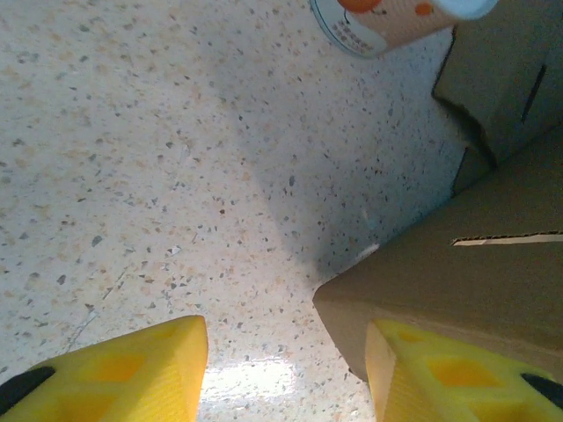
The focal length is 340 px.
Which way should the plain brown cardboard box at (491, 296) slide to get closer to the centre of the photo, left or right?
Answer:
left
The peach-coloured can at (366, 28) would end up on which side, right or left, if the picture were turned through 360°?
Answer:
right
